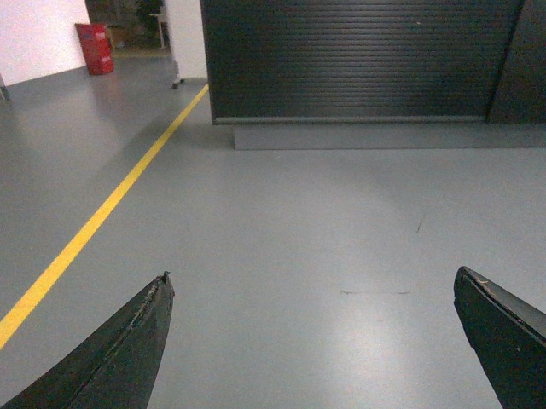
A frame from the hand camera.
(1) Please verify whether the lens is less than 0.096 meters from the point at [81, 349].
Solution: yes
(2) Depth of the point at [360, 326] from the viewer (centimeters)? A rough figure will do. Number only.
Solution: 80
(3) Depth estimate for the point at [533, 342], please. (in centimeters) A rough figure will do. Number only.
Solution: 7
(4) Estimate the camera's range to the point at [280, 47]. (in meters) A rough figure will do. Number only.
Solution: 1.47
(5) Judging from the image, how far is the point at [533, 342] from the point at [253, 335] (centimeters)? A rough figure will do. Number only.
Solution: 76
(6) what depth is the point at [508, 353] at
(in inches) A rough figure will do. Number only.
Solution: 3
